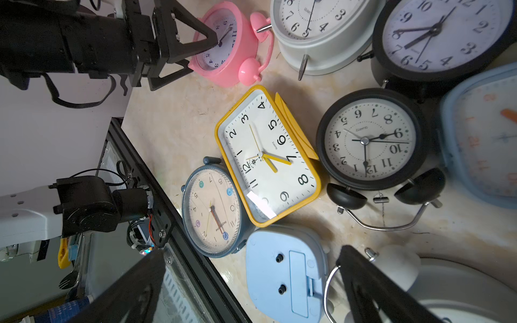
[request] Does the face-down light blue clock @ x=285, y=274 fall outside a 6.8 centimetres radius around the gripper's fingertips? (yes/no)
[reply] yes
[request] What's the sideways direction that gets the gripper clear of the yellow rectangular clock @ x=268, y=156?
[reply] left
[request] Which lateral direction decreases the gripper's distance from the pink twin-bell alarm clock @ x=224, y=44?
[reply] left
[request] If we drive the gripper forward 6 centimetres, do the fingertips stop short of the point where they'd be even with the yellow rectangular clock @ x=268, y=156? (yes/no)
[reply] yes
